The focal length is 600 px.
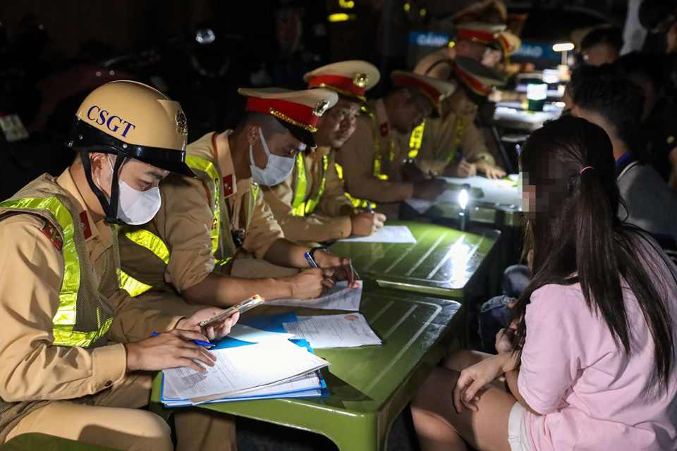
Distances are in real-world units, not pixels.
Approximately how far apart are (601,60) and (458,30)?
46.8 inches

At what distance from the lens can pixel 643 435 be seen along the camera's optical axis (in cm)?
138

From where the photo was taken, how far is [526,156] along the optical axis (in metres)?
1.49

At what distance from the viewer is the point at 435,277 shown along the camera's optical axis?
2.26 meters

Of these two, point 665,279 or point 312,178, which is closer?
point 665,279

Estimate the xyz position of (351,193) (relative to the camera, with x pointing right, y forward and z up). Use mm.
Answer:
(80, 3715, 197)

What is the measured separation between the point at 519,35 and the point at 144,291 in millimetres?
7791

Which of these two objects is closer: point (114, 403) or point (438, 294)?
point (114, 403)

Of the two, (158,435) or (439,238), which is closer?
(158,435)

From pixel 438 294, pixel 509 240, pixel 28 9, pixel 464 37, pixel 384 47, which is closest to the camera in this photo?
pixel 438 294

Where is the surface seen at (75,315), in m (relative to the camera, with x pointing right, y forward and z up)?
(-0.69, 1.58, -0.24)

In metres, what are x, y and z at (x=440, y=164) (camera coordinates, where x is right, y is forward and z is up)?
(0.77, 4.57, 0.46)

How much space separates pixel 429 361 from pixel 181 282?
0.89 meters

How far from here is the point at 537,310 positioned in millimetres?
1362

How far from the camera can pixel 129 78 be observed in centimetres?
452

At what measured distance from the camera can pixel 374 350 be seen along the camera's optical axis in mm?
1667

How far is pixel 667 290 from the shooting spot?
1439 mm

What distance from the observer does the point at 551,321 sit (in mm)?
1336

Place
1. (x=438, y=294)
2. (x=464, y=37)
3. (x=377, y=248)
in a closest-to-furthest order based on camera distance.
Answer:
(x=438, y=294), (x=377, y=248), (x=464, y=37)

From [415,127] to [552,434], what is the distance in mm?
2961

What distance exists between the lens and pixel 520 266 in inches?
108

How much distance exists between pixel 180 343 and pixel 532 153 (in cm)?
99

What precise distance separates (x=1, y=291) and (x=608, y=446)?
1.42 metres
